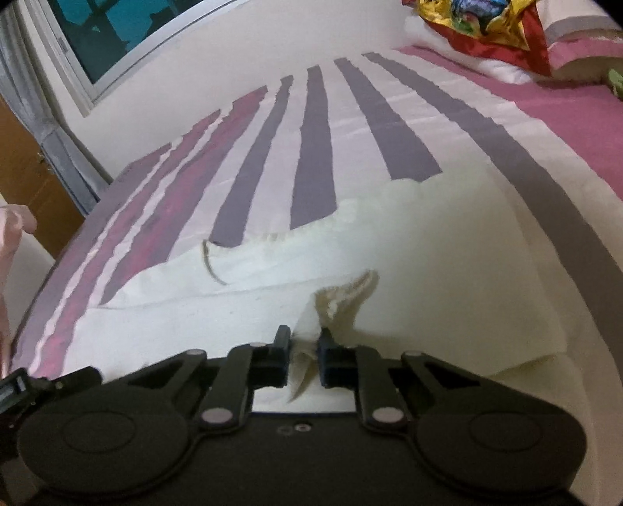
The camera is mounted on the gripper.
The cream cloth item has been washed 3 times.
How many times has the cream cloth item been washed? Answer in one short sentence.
It has been washed 3 times.
Which object has the greater depth, the cream garment at pixel (408, 272) or the spot at pixel (277, 41)?
spot at pixel (277, 41)
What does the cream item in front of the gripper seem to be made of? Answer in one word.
Fabric
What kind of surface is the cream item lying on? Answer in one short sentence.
It is lying on a bed with a striped cover.
Which of the spot at pixel (284, 228) and the spot at pixel (525, 250) is at the greater distance from the camera?
spot at pixel (284, 228)
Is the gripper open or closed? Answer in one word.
Closed
